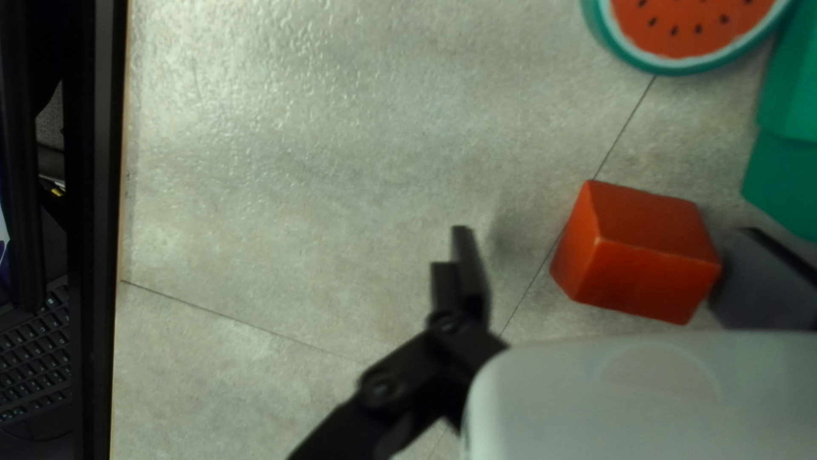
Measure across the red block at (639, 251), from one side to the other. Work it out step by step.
True size ≈ 4.3 cm
Opposite edges: (626, 312), (652, 193)
Apparent size = √((652 − 626)² + (312 − 193)²) = 122 px
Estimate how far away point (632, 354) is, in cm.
7.8
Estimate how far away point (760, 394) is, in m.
0.070
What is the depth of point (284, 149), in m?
0.169
